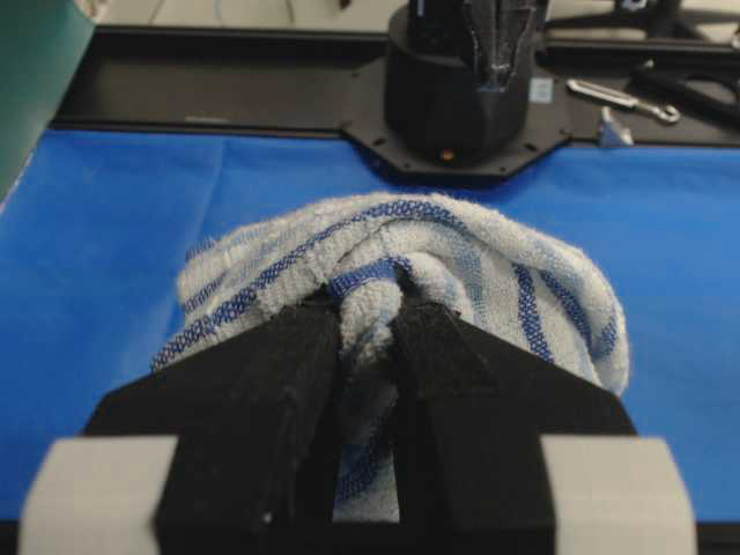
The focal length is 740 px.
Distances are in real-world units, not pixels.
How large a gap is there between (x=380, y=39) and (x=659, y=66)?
290mm

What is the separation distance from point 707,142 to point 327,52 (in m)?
0.391

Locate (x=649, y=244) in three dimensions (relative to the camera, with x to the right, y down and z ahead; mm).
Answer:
(225, -22, 565)

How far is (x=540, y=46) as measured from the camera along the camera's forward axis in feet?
2.492

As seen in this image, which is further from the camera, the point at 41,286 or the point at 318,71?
the point at 318,71

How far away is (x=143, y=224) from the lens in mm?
598

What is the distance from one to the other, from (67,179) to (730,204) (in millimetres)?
558

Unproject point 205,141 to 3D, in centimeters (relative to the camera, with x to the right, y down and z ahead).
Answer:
(-13.8, -12.0, 67.2)

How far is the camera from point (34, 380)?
491 millimetres

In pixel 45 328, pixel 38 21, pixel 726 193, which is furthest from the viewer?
pixel 38 21

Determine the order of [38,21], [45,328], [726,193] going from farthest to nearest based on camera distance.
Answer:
[38,21], [726,193], [45,328]

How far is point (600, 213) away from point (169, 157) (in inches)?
14.72

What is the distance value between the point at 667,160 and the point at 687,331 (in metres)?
0.189

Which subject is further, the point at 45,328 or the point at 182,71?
the point at 182,71

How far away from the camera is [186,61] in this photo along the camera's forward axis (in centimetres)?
79.1

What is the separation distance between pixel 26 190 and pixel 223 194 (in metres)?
0.174

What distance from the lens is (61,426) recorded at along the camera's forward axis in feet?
1.528

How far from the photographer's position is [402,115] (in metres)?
0.635

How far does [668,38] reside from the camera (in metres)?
0.803

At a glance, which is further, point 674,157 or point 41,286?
point 674,157

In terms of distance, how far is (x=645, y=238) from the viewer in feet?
1.868

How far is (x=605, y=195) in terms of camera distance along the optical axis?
60.6cm

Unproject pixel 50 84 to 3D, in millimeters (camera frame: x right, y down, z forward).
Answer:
(-301, -184, 720)
